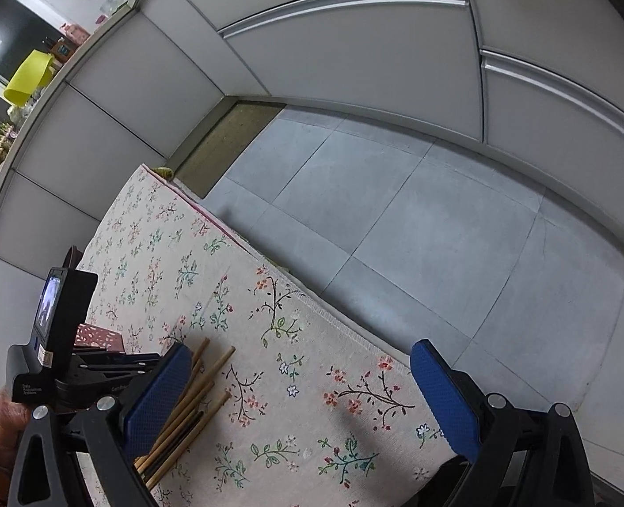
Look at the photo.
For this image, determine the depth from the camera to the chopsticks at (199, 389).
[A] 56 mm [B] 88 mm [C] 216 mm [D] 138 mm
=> C
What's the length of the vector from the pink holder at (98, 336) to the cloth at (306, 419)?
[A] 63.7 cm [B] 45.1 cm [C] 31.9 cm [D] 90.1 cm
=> C
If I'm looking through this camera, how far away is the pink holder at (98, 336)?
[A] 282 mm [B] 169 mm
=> A
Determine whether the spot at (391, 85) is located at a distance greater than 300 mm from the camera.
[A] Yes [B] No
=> A
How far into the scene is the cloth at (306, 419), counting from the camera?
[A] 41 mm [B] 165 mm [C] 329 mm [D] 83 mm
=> B
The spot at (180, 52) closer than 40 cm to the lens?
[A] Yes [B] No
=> B
